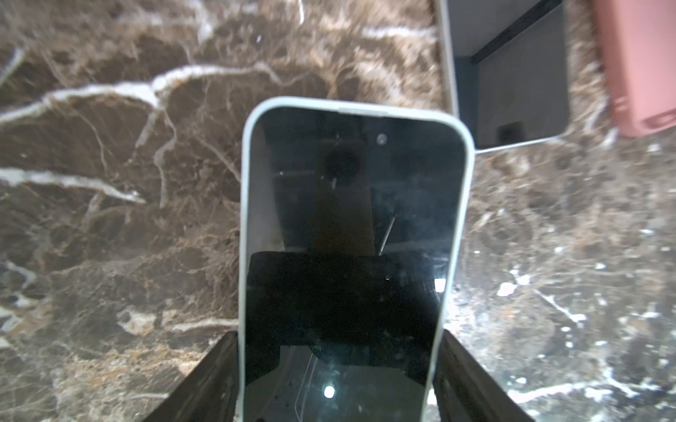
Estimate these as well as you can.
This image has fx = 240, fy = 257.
(1) In this image, which is closer: the spot at (233, 248) or the spot at (602, 111)?
Solution: spot at (233, 248)
(2) Taking the spot at (319, 305) as the reference, how far behind it is the spot at (148, 91) in depth, in millimetres?
Solution: 28
(3) How far is the spot at (233, 248) from the spot at (602, 111), in millimetres?
Solution: 228
(4) Along the viewing direction, how far away is the spot at (381, 43), in millimetres?
Solution: 123
(5) Distance of the spot at (338, 46) from the lens, in millimetres?
Solution: 120
(6) Looking at this photo, what's the depth of the spot at (545, 34), in millimetres?
Solution: 126
